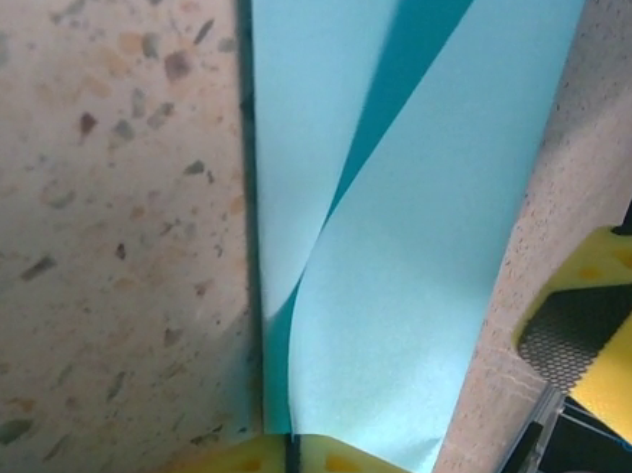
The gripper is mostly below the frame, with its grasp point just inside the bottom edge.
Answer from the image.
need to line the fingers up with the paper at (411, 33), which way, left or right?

Right.

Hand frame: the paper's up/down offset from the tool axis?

Up: 2.5 in.

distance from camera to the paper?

About 3.4 in.

